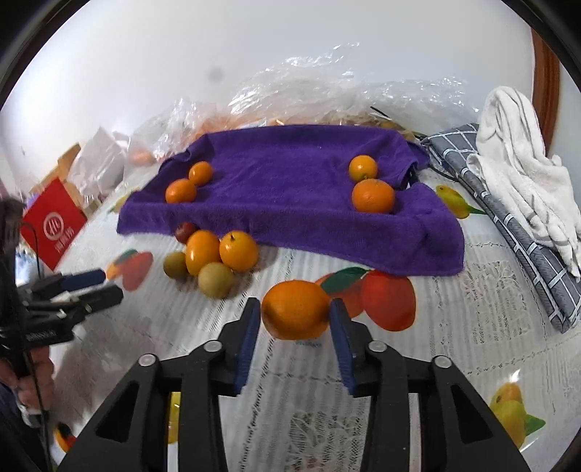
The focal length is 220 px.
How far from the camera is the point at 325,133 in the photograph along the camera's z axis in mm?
300

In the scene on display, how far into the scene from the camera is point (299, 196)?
234 millimetres

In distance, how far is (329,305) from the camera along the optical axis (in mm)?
115

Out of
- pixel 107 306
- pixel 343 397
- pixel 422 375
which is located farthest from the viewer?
pixel 107 306

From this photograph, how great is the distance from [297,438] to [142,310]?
166mm

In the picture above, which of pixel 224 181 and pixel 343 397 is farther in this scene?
pixel 224 181

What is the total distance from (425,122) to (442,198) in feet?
0.622

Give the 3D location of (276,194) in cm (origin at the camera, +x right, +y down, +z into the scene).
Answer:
(-2.0, -5.8, 24.1)

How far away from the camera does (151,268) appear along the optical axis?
0.198 metres

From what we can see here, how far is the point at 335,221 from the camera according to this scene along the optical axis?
165 mm

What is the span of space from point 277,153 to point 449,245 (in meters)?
0.261

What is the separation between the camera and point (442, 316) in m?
0.133

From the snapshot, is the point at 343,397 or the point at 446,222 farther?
the point at 446,222

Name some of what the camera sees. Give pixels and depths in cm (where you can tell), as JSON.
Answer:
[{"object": "purple towel", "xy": [291, 182], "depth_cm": 25.5}, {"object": "red box", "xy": [55, 225]}, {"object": "grey checked cloth", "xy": [508, 225]}]

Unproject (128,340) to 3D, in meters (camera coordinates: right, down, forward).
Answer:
(-0.147, 0.082, 0.145)

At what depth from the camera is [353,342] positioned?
0.079 metres

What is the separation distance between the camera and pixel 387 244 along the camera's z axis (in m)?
0.157

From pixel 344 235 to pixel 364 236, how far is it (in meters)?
0.015
